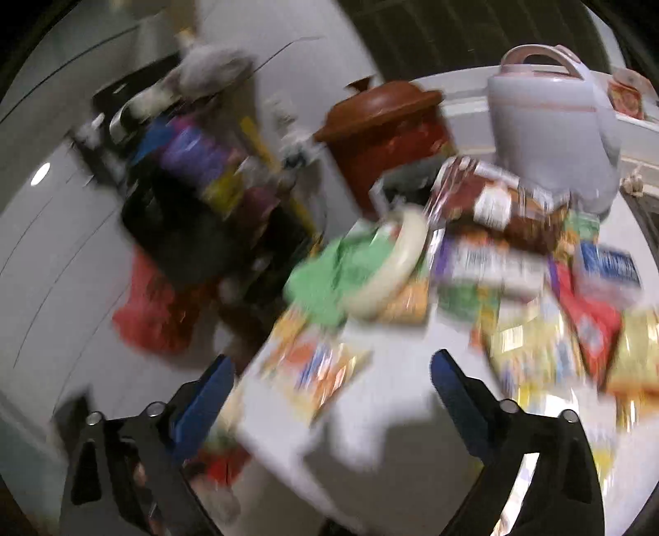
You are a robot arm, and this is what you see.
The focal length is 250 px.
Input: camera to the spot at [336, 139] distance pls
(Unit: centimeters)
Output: 30 centimeters.
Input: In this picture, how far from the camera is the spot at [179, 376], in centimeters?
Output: The depth is 102 centimeters.
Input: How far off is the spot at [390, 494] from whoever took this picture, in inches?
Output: 6 inches or so.
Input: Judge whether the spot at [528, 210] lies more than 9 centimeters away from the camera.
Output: yes
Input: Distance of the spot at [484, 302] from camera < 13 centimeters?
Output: no
